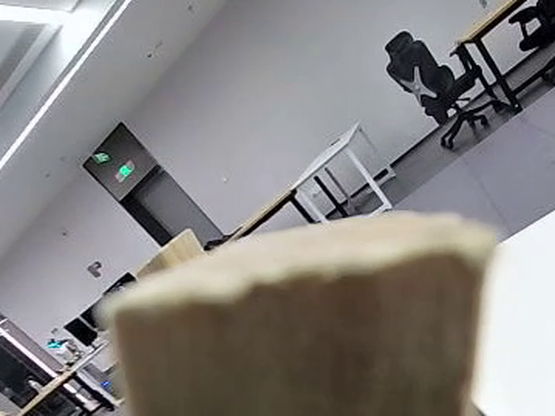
<question>What's the z-distance of the spot at (263, 387) from the camera?
a. 1.8 in b. 2.8 in c. 4.3 in</question>
<answer>a. 1.8 in</answer>
<question>What's the depth of the spot at (436, 242) in this frame?
a. 6.4 in b. 3.4 in c. 1.8 in</question>
<answer>c. 1.8 in</answer>
<question>Between the spot at (263, 387) and the spot at (466, 268), what's the distance?
a. 0.9 in b. 2.0 in</question>
<answer>a. 0.9 in</answer>
<question>How far is the spot at (441, 395) from where the picture was taken?
a. 7.2 in b. 1.7 in c. 3.5 in d. 0.9 in</question>
<answer>b. 1.7 in</answer>
<question>Estimate depth: the spot at (456, 310).
a. 4.9 in b. 1.7 in c. 2.9 in d. 1.0 in</question>
<answer>b. 1.7 in</answer>
<question>Could you estimate how far the spot at (330, 313) is from the camera?
a. 3.4 in b. 1.8 in c. 6.5 in</question>
<answer>b. 1.8 in</answer>
<question>What's the depth of the spot at (198, 405) in this frame?
a. 1.8 in b. 3.0 in c. 1.1 in</question>
<answer>a. 1.8 in</answer>
